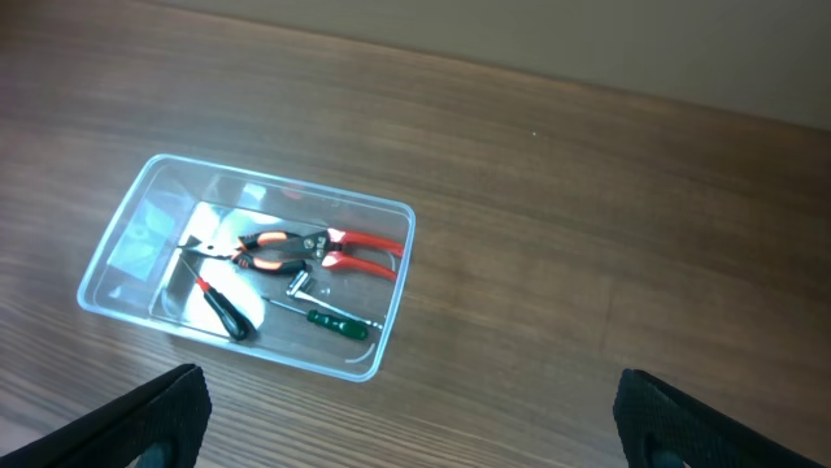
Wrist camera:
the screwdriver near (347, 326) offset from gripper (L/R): 8 centimeters to the left
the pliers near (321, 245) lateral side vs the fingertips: left
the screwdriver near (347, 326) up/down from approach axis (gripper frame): 23 centimeters down
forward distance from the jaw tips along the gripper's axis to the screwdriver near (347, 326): 32 centimeters
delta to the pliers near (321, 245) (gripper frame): 11 centimeters to the left; 15 centimeters down; 39 centimeters forward
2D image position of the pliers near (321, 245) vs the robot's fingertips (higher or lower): higher
